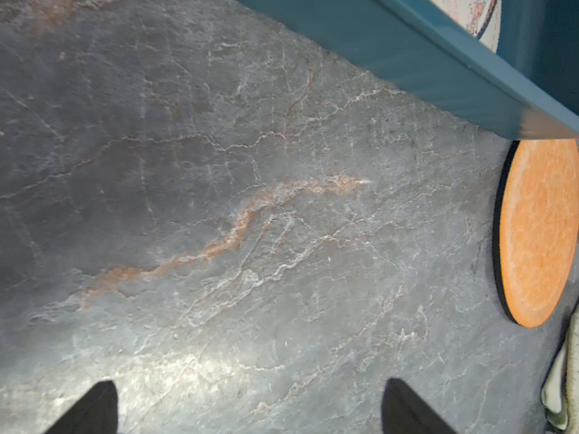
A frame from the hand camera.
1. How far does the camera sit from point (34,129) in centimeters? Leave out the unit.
11
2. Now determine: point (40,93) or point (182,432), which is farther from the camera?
point (182,432)
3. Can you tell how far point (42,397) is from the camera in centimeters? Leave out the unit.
11
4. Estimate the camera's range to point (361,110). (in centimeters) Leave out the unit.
21
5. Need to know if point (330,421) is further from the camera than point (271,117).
yes
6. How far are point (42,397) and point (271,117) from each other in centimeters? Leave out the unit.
16
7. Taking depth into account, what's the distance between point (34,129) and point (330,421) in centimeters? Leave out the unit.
22
